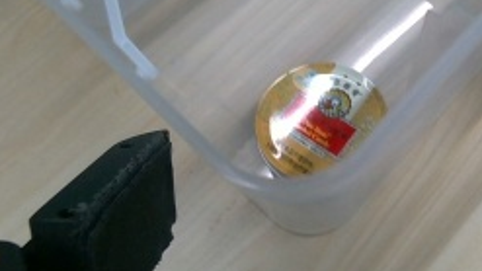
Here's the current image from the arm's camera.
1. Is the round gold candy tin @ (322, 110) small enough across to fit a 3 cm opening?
no
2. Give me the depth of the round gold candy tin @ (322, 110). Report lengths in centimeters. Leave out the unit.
22.4
